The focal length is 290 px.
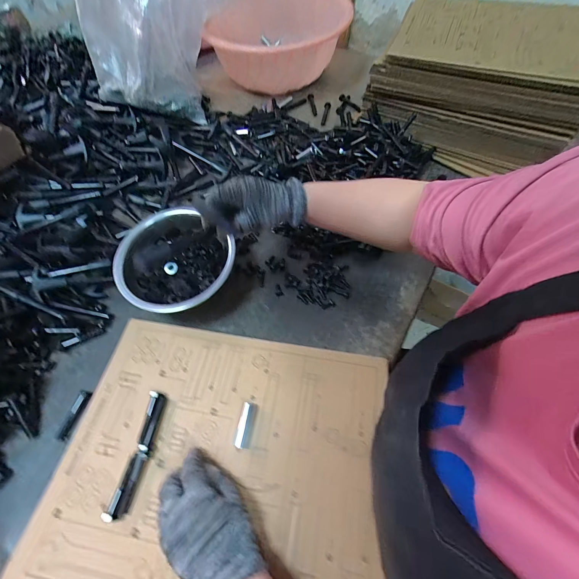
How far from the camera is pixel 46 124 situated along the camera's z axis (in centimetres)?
60.4

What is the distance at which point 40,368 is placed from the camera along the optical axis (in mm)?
407

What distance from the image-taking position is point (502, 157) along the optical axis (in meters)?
0.542

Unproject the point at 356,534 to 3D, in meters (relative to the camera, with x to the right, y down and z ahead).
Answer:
(0.071, 0.259, 0.305)

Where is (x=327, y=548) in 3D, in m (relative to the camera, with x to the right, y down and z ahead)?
(0.040, 0.270, 0.301)

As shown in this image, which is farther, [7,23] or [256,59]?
[7,23]

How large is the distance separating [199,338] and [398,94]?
1.950ft

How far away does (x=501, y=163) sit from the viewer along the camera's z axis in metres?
0.551

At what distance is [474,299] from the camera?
255 mm

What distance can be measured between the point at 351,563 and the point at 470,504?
0.654 feet

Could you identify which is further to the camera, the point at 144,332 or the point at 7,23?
the point at 7,23

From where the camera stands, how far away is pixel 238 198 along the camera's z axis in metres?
0.333

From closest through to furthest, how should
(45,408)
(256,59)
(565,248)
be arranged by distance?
(565,248), (45,408), (256,59)

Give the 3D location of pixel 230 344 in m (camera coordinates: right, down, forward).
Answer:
(-0.083, 0.078, 0.410)

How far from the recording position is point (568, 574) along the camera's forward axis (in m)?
0.122

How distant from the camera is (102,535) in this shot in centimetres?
31.0

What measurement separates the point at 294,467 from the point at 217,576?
0.379 feet

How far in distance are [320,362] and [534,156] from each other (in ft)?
1.814

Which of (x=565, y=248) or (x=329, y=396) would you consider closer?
(x=565, y=248)

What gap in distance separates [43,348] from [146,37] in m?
0.608

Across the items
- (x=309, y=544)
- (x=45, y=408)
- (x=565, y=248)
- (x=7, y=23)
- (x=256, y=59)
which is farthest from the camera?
(x=7, y=23)

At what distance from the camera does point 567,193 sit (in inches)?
7.47

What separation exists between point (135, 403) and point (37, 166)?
1.637ft
